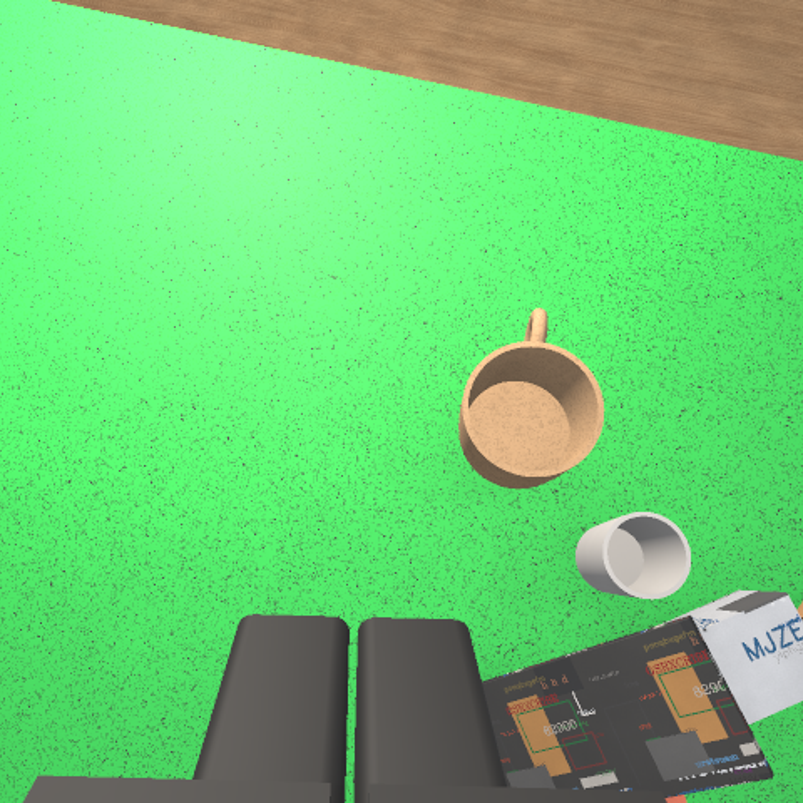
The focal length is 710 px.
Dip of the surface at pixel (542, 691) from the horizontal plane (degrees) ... 33
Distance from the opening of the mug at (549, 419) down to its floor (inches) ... 2.9
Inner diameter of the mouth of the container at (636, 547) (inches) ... 1.7
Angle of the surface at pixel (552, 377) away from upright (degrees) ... 2
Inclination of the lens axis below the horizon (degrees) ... 76
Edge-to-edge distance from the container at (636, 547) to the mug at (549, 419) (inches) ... 1.5
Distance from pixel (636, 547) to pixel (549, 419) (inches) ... 4.1
